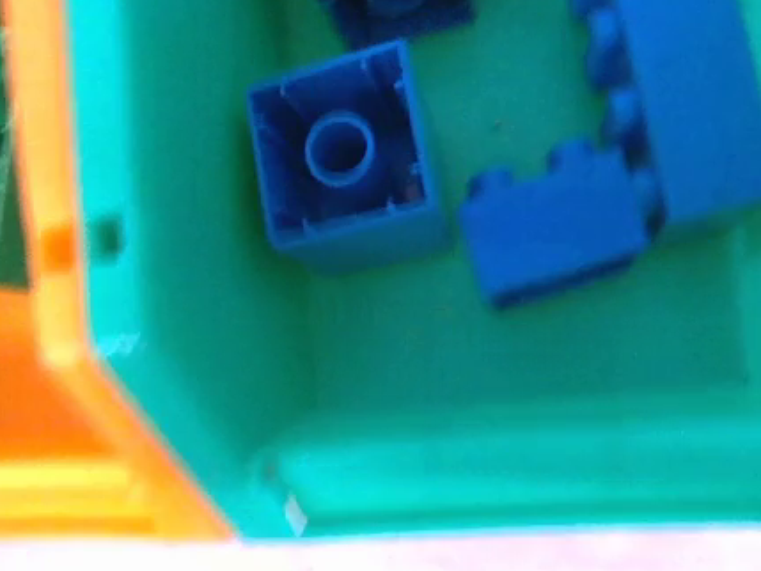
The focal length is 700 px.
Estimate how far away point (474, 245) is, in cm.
13.3
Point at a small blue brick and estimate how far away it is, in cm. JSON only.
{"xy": [554, 231], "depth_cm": 13.0}
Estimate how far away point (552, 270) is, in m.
0.13
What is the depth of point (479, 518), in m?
0.13
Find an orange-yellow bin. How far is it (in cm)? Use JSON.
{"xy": [2, 469], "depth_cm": 15.2}
